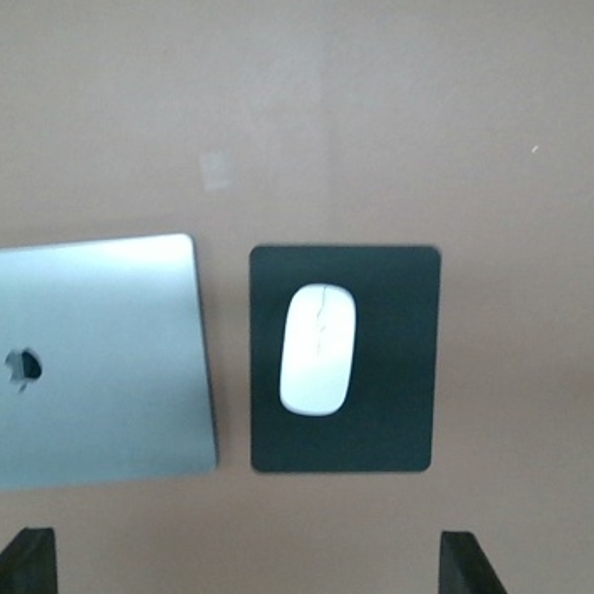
Prompt: Pushing the laptop at [37, 364] in a straight line until it touches the mouse at [321, 323]: which way does the laptop at [37, 364] travel in the camera's view, left or right?
Response: right

Prompt: Which one is the better candidate to be covered up by placing the other over it, the laptop at [37, 364] or the mouse at [321, 323]?
Response: the mouse

Prompt: If an opening were sized for the laptop at [37, 364] but the mouse at [321, 323] needed to pass through, would it be too wide or too narrow?
Response: too wide

Prompt: To crop this photo so the mouse at [321, 323] is cut out but the laptop at [37, 364] stays in, which side should be trimmed: right or left?
Response: right

